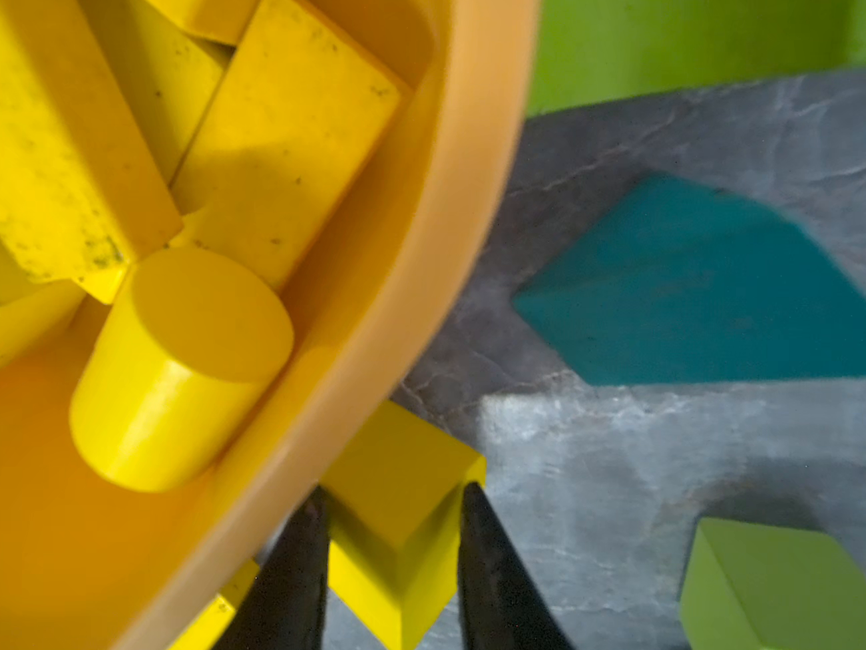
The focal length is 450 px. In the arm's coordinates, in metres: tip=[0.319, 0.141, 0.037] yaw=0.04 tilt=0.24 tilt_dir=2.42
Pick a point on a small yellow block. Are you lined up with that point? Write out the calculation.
Small yellow block: pixel (389, 543)
Spot straight below the gripper: (389, 515)
Offset right in the image ~ 0.001 m
Offset up in the image ~ 0.004 m
Image right, in the arm's axes = (cos(yaw), sin(yaw)) = (cos(0.04), sin(0.04)) = (0.999, 0.040)
Image up, in the arm's axes = (-sin(yaw), cos(yaw)) = (-0.040, 0.999)
Move = offset right * image right + offset up * image up = 0.001 * (0.999, 0.040) + 0.004 * (-0.040, 0.999) = (0.001, 0.004) m
New position = tip + move = (0.319, 0.141) + (0.001, 0.004) = (0.320, 0.145) m
Distance to move = sqrt(0.001**2 + 0.004**2) = 0.004 m
Lined up (within 0.02 m)? 0.004 < 0.02, so yes
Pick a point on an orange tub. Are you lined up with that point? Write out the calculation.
Orange tub: pixel (435, 258)
Spot straight below the gripper: (389, 515)
Offset right in the image ~ 0.010 m
Offset up in the image ~ 0.065 m
Image right, in the arm's axes = (cos(yaw), sin(yaw)) = (cos(0.04), sin(0.04)) = (0.999, 0.040)
Image up, in the arm's axes = (-sin(yaw), cos(yaw)) = (-0.040, 0.999)
Move = offset right * image right + offset up * image up = 0.010 * (0.999, 0.040) + 0.065 * (-0.040, 0.999) = (0.007, 0.065) m
New position = tip + move = (0.319, 0.141) + (0.007, 0.065) = (0.326, 0.206) m
Distance to move = sqrt(0.007**2 + 0.065**2) = 0.065 m
Lined up (within 0.02 m)? 0.065 >= 0.02, so no
